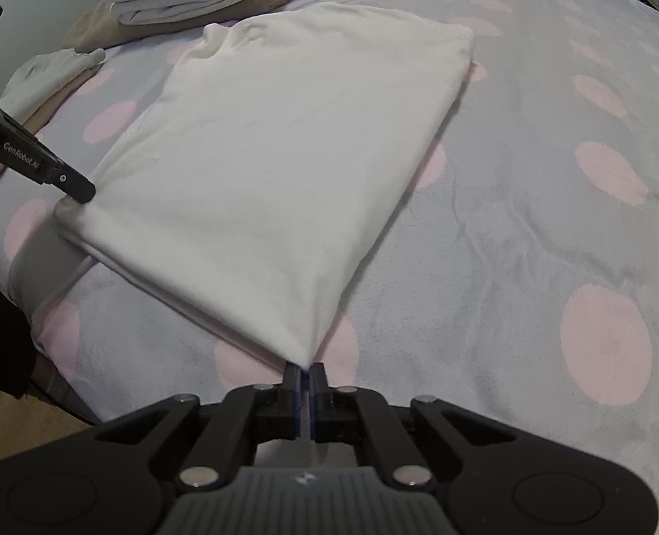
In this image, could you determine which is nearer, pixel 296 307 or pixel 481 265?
pixel 296 307

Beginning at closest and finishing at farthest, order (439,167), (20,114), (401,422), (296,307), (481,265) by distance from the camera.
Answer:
(401,422) < (296,307) < (481,265) < (439,167) < (20,114)

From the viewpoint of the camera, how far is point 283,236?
17.0cm

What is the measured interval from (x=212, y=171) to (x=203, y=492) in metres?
0.189

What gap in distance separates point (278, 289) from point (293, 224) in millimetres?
34

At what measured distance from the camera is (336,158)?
0.193 meters

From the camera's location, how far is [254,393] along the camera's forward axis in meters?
0.092

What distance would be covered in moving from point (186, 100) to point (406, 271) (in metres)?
0.230

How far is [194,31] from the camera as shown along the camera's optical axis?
421 millimetres

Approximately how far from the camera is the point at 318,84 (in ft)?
0.831

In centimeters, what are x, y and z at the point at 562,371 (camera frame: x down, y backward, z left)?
(4.8, -14.6, -11.4)

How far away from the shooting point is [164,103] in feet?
0.898

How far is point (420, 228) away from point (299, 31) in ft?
0.780

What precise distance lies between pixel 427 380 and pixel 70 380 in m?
0.209

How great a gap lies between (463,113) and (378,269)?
0.512 ft

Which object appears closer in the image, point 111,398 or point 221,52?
point 111,398

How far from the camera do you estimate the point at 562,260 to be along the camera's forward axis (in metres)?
0.176

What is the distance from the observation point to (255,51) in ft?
0.964

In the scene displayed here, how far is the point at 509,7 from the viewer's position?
1.341 feet

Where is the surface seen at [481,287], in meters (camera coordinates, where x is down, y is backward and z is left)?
(0.010, -0.174, -0.077)

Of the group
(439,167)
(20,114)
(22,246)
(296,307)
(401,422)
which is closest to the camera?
(401,422)

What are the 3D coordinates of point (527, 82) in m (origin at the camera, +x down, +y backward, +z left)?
(-0.173, -0.271, -0.184)

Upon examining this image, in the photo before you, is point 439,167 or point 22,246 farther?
point 22,246
